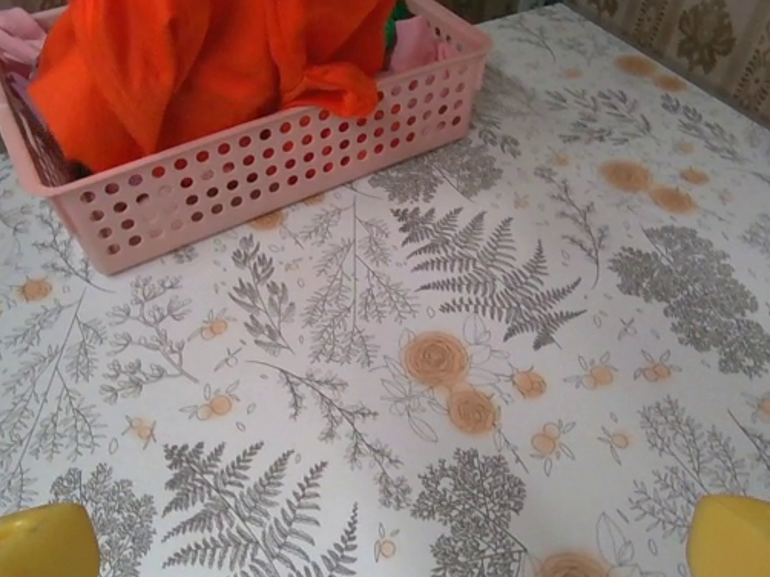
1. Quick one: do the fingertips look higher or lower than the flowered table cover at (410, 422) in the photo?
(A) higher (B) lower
B
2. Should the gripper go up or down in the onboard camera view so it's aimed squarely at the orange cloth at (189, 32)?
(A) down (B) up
B
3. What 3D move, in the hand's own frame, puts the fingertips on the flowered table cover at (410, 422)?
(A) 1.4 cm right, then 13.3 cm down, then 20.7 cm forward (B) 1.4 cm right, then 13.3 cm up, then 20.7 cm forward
A
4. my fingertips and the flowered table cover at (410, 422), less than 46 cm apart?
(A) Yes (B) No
A
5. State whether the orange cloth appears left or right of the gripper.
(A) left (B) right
A
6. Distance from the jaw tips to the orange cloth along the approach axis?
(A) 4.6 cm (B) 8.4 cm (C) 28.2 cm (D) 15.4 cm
C
